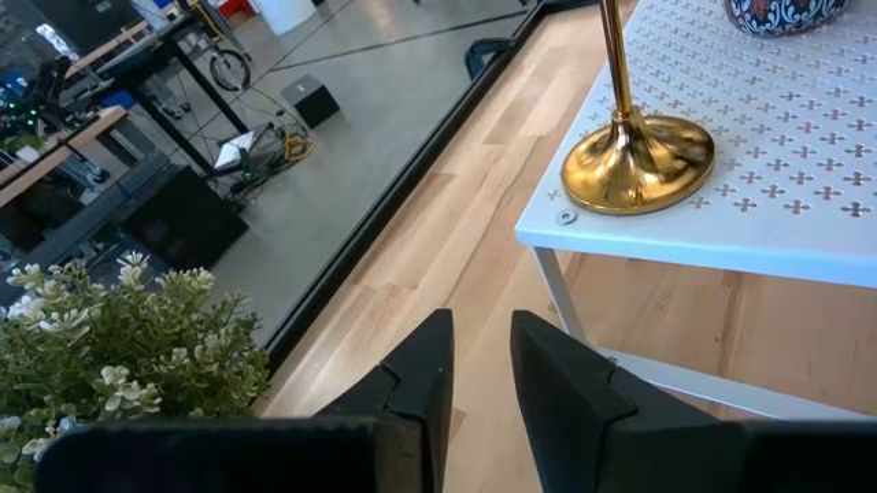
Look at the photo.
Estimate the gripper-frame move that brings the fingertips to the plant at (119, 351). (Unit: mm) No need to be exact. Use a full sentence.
The gripper-frame move from the fingertips to the plant at (119, 351) is 195 millimetres left, 84 millimetres down and 120 millimetres forward.
